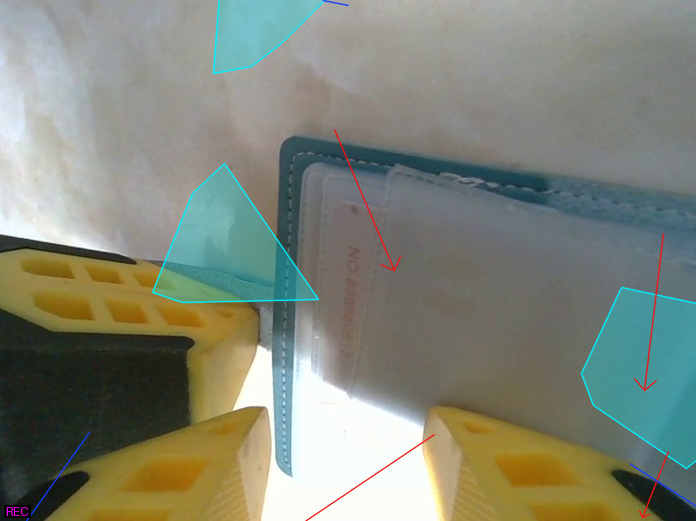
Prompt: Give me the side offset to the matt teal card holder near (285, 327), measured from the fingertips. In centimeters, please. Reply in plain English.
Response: Looks like 1.7 centimetres left.

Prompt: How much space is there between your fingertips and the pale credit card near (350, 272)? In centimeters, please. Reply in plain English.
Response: 3.4 centimetres away.

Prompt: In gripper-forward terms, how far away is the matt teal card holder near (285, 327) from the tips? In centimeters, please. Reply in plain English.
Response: Estimated 2.4 centimetres.

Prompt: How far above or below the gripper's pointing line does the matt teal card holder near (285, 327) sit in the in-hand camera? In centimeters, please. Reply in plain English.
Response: 1.0 centimetres up.

